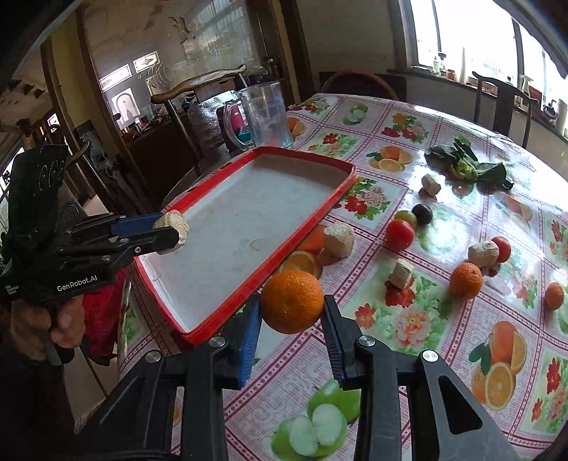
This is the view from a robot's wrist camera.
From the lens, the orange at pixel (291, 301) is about 0.104 m away.
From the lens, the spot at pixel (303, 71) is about 1.385 m away.
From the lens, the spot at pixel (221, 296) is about 0.218 m away.
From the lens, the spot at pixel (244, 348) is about 0.074 m away.
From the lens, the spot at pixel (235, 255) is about 0.253 m away.
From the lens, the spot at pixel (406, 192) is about 0.273 m away.
